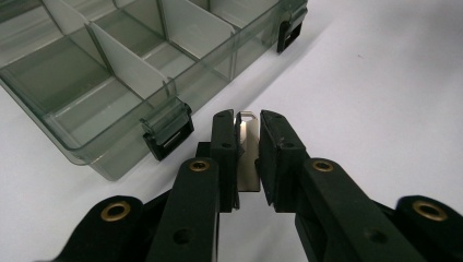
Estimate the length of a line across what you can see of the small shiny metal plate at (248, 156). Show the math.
True span: about 3.3 cm
Opposite edges: (248, 111), (248, 191)
Span in the image = 191 - 111 = 80 px
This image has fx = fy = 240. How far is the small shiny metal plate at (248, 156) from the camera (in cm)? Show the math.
Distance from the camera = focal length * true span / span in the image = 240 * 3.3 / 80 = 9.9 cm
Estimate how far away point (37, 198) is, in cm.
11.9
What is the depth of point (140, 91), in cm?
14.5
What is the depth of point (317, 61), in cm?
18.1
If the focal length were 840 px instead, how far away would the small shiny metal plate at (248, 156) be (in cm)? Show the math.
Distance from the camera = focal length * true span / span in the image = 840 * 3.3 / 80 = 34.6 cm
